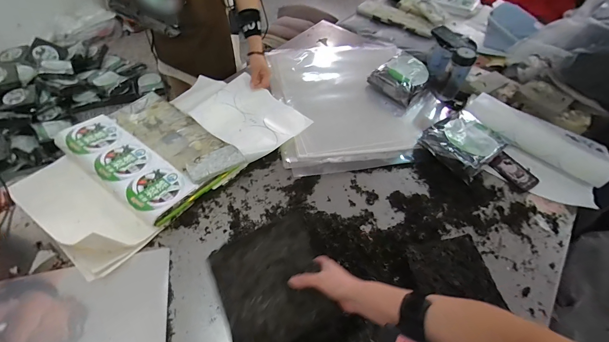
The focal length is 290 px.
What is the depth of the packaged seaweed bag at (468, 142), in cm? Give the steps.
Edge pixels: (438, 121), (488, 163)
True size: about 20.0 cm
Apparent size = sqrt((488 - 438)^2 + (163 - 121)^2) = 65 px
Distance = focal length * true size / apparent size = 290 * 20.0 / 65 = 89.2 cm
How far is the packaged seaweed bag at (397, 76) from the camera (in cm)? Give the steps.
Edge pixels: (417, 59), (384, 95)
True size: about 18.3 cm
Apparent size = sqrt((417 - 384)^2 + (95 - 59)^2) = 49 px
Distance = focal length * true size / apparent size = 290 * 18.3 / 49 = 108.3 cm
